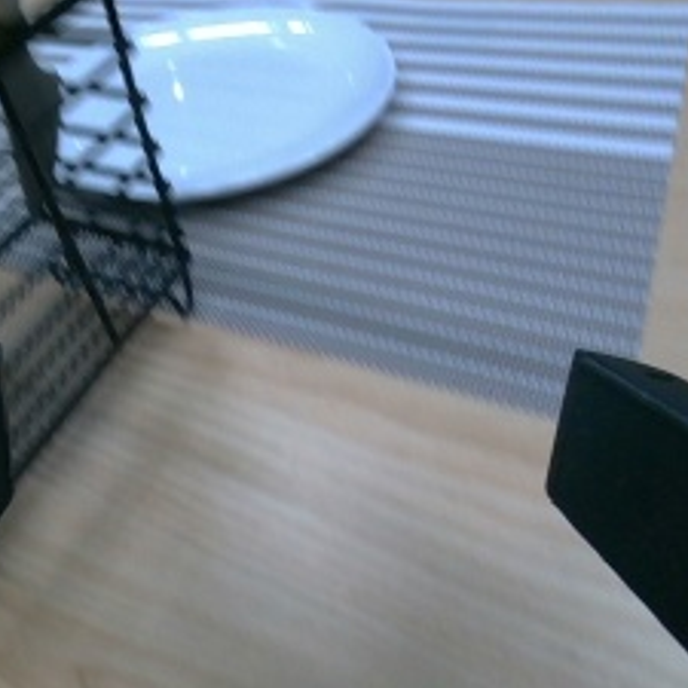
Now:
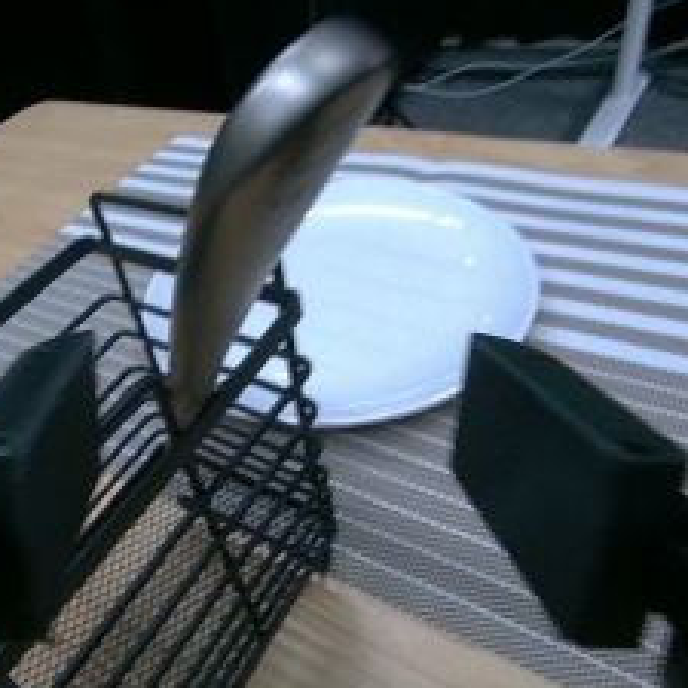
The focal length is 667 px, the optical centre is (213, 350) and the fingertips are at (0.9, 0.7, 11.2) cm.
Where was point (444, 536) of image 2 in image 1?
[297, 278]
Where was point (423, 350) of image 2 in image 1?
[282, 138]
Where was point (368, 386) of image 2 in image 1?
[229, 168]
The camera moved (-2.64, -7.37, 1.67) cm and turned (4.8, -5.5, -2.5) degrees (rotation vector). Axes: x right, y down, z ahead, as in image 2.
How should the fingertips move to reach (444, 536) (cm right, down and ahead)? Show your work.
In image 1: (297, 278)
Lens distortion: small
Without the rotation = (297, 278) rotated by (-4.8, 5.5, 2.5) degrees = (364, 339)
Disparity in y = 339 - 536 = -197 px
Pixels from centre = 339 - 350 = -11 px
Depth = (focal length × move down - pixels from centre × move ahead) / disparity = (667 × (-7.37) - (-11) × 1.67) / (-197) = (-4915.79 - (-18.37)) / (-197) = -4897.42 / (-197) = 24.9 cm
Right of the camera = (x - centre x) × depth / focal length = (444 - 213) × 24.9 / 667 = 8.6 cm
Down from the camera = (y - centre y) × depth / focal length = (536 - 350) × 24.9 / 667 = 6.9 cm
From the fingertips = (right, down, depth) - fingertips = (8.6, 6.9, 24.9) - (0.9, 0.7, 11.2) = (7.7, 6.2, 13.7) cm
Is that point where the fingertips would close? no
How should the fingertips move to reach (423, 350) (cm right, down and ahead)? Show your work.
In image 1: (282, 138)
Lens distortion: small
Without the rotation = (282, 138) rotated by (-4.8, 5.5, 2.5) degrees = (353, 200)
Disparity in y = 200 - 350 = -150 px
Pixels from centre = 200 - 350 = -150 px
Depth = (focal length × move down - pixels from centre × move ahead) / disparity = (667 × (-7.37) - (-150) × 1.67) / (-150) = (-4915.79 - (-250.5)) / (-150) = -4665.29 / (-150) = 31.1 cm
Right of the camera = (x - centre x) × depth / focal length = (423 - 213) × 31.1 / 667 = 9.8 cm
Down from the camera = (y - centre y) × depth / focal length = (350 - 350) × 31.1 / 667 = 0.0 cm
From the fingertips = (right, down, depth) - fingertips = (9.8, 0.0, 31.1) - (0.9, 0.7, 11.2) = (8.9, -0.7, 19.9) cm
Is that point where the fingertips would close? no
